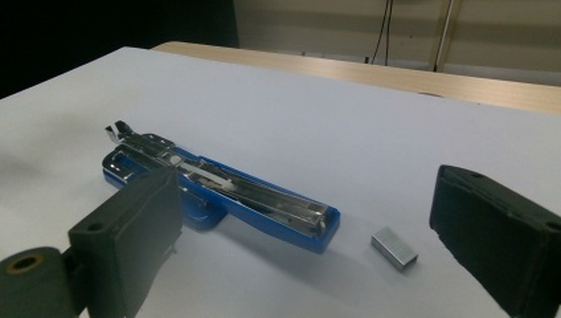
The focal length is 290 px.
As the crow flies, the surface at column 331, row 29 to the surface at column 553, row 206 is 134.7 centimetres.
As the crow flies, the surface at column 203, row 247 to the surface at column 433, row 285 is 13.8 centimetres.
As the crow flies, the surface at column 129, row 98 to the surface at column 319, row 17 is 120.0 centimetres.
